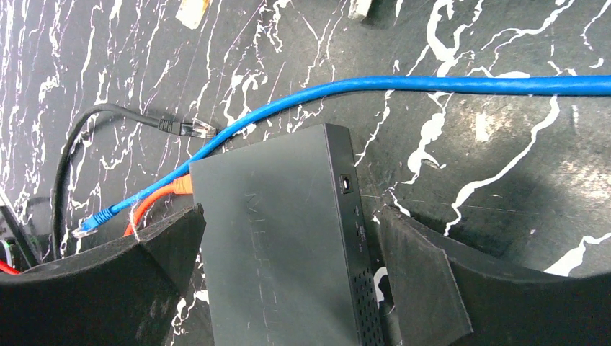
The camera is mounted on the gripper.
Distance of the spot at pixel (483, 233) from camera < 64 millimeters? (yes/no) No.
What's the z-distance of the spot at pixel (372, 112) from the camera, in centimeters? Approx. 15.6 centimeters.
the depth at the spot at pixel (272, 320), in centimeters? Approx. 16.3 centimeters.
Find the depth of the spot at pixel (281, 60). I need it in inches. Approx. 7.3 inches.
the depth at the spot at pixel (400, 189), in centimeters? Approx. 14.9 centimeters.
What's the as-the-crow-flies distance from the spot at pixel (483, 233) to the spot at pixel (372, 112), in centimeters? Approx. 7.4 centimeters.
